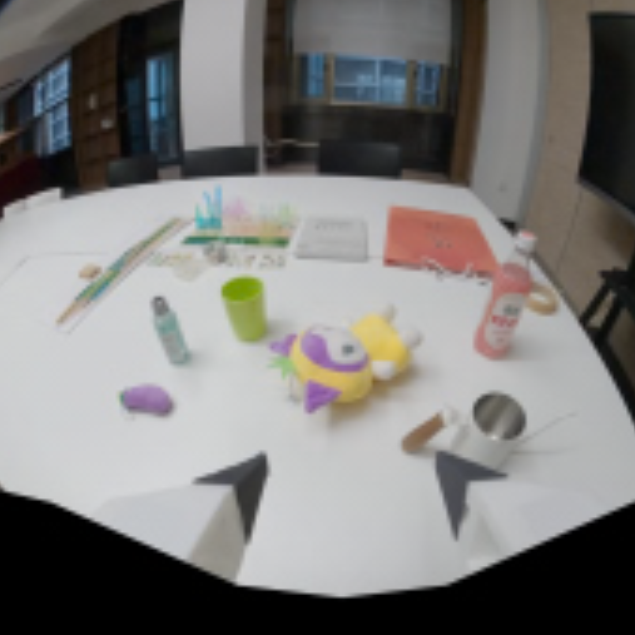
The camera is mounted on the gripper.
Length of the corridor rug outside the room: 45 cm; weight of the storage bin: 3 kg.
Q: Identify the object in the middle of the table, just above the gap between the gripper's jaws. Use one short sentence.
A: It is a yellow, purple and white plush toy.
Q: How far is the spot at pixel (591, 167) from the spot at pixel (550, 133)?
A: About 118.1cm
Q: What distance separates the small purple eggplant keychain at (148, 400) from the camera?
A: About 41.9cm
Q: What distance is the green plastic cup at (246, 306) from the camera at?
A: About 50.1cm
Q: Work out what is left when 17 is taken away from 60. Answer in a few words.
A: 43 is left
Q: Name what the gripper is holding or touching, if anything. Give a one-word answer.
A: Nothing
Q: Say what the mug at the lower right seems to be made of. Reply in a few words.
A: Shiny metal, likely steel
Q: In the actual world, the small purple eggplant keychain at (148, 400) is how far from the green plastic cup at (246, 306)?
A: About 20.9cm
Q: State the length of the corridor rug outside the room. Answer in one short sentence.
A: The corridor rug is 45 cm long.
